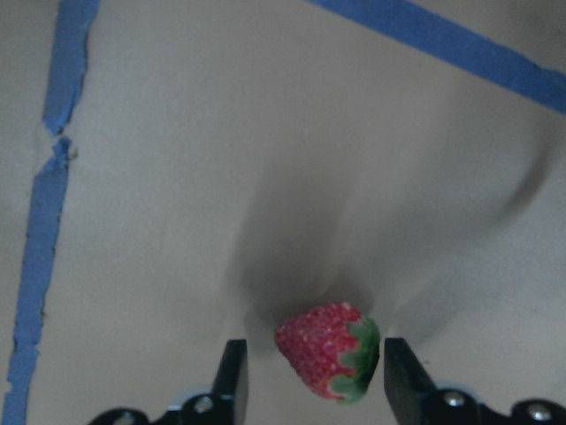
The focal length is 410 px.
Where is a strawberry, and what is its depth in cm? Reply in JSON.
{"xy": [329, 343], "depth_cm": 13.1}
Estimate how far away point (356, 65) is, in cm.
11.7
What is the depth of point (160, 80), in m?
0.116
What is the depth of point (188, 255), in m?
0.142
